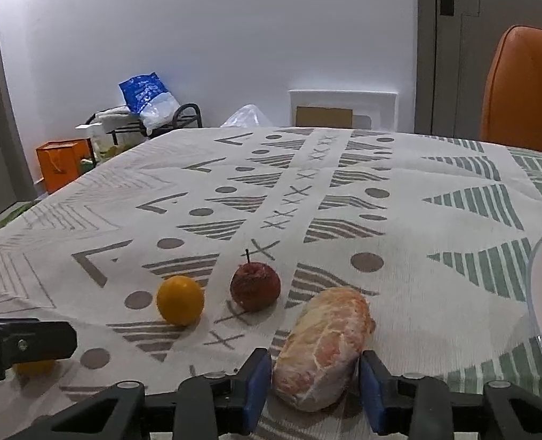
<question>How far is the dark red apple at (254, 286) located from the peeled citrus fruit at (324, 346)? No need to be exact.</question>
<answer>Close to 0.07 m.</answer>
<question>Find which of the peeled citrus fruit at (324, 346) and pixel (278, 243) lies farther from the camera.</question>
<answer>pixel (278, 243)</answer>
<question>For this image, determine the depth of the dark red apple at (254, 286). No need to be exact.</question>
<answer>0.20 m.</answer>
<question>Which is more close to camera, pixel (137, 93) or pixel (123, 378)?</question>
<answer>That's pixel (123, 378).</answer>
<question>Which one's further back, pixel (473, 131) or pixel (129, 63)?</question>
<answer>Pixel (129, 63) is more distant.</answer>
